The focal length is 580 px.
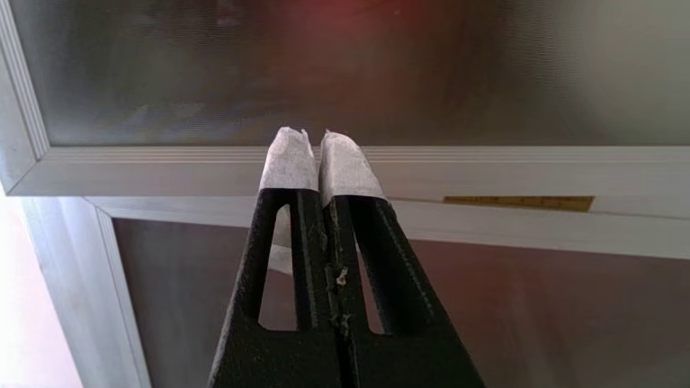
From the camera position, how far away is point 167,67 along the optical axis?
0.329 metres

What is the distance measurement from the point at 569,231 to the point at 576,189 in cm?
3.2

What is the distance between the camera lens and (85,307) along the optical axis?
1.507ft

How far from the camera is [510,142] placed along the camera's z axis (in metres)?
0.367

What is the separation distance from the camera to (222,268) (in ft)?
1.396

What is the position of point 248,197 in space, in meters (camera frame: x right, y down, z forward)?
(-0.064, 0.002, 0.377)

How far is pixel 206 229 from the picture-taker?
40.0 cm

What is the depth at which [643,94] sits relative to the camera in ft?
1.153

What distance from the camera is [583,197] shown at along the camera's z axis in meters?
0.366

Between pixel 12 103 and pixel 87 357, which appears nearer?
pixel 12 103

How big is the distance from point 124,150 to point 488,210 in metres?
0.233

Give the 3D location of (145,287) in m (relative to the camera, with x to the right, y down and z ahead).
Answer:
(-0.158, 0.074, 0.442)

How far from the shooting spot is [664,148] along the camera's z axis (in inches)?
14.58

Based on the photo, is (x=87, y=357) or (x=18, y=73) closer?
(x=18, y=73)

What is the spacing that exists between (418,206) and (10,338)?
79.5 cm

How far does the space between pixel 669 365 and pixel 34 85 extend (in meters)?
0.511

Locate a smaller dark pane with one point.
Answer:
(498, 354)

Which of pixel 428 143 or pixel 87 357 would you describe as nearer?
pixel 428 143
